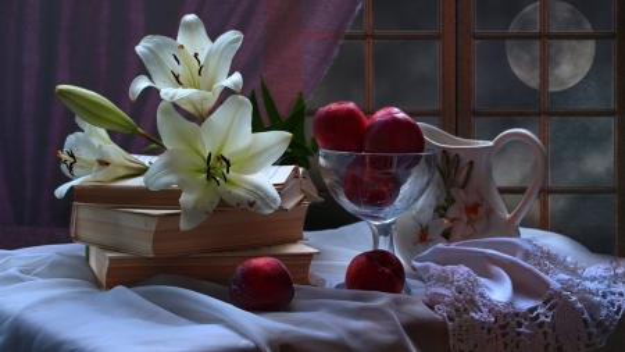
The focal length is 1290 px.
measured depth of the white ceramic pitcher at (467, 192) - 1.33 m
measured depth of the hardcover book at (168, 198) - 1.23 m
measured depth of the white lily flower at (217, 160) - 1.19 m
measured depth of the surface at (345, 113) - 1.23 m
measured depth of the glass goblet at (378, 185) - 1.21 m
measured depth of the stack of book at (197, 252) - 1.22 m
